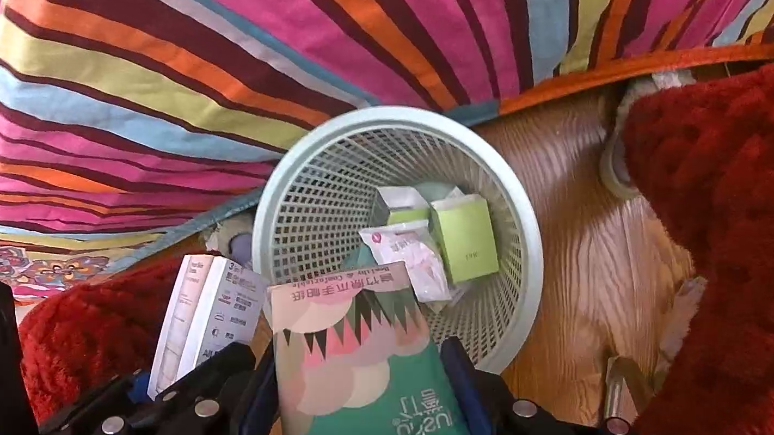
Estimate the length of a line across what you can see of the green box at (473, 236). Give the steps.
Physical span ≈ 6.2 cm
Endpoints: (437, 244), (494, 233)
Span in the image = √((494 - 437)² + (244 - 233)²) = 58 px
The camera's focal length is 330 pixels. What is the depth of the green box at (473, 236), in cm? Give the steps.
Depth = focal length · physical span / span in the image = 330 · 6.2 / 58 = 35.3 cm
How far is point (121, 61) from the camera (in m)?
0.120
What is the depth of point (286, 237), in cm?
32.2
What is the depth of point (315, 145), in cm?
26.3
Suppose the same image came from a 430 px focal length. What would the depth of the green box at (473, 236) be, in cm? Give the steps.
Depth = focal length · physical span / span in the image = 430 · 6.2 / 58 = 46.0 cm
